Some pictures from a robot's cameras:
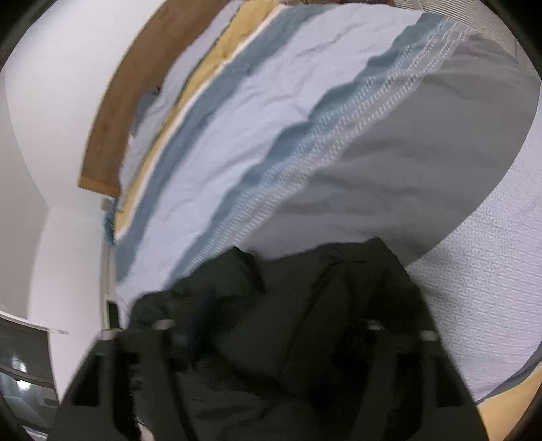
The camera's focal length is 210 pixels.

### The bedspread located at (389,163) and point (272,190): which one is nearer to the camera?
The bedspread located at (389,163).

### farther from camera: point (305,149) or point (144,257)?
Point (144,257).

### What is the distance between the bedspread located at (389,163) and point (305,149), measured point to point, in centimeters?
Approximately 11.9 cm.

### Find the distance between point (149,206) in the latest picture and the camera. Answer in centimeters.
Approximately 74.8 cm.

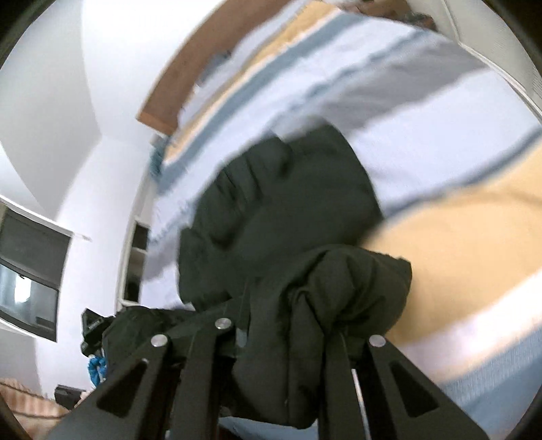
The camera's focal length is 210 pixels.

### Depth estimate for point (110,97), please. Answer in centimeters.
Approximately 127.1 cm.

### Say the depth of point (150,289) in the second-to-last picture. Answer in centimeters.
Approximately 59.0 cm.

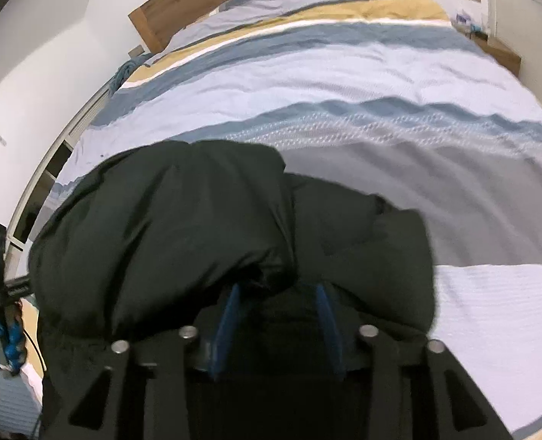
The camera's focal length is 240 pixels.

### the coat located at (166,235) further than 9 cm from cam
Yes.

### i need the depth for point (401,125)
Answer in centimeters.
Approximately 24.7 cm.

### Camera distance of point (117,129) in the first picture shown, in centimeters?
Approximately 103.0 cm.

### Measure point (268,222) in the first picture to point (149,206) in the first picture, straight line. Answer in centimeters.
Approximately 66.5 cm.

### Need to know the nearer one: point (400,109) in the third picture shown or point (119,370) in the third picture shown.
Point (119,370) in the third picture shown.

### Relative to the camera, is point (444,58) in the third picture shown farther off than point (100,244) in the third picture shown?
Yes.

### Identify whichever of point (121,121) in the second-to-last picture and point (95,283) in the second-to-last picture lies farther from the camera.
Point (121,121) in the second-to-last picture.

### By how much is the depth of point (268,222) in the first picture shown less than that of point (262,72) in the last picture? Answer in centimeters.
16.4 cm.

